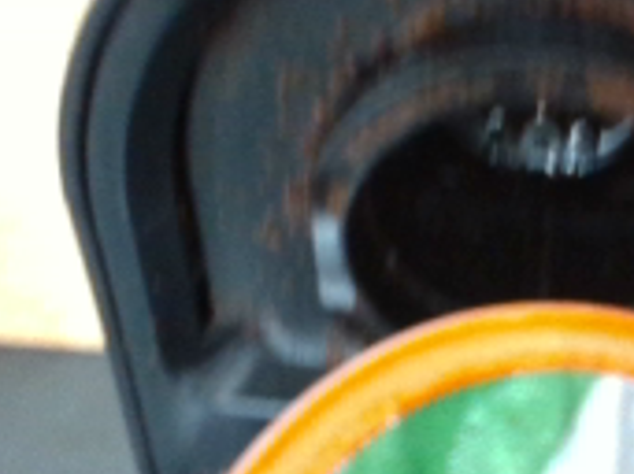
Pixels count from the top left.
What's the as-the-crow-flies distance from the point at x=250, y=68 to the point at x=261, y=261?
a) 0.02 m b) 0.11 m c) 0.03 m d) 0.06 m
=> c
how far away is the point at x=131, y=179 from the camera in this shot
a) 0.07 m b) 0.15 m
=> b
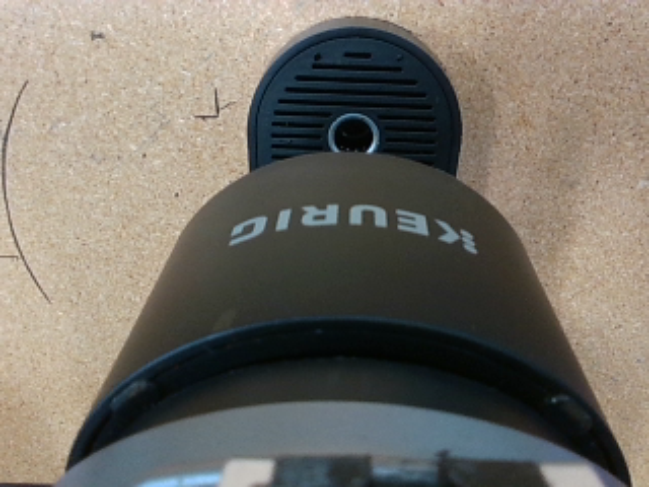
What's the as-the-crow-flies distance from the point at x=459, y=43 to the point at x=534, y=86?
a) 0.08 m b) 0.03 m c) 0.05 m d) 0.13 m
=> c
how far away is the point at x=169, y=293 from the camera in this shot
a) 0.06 m b) 0.14 m
=> b
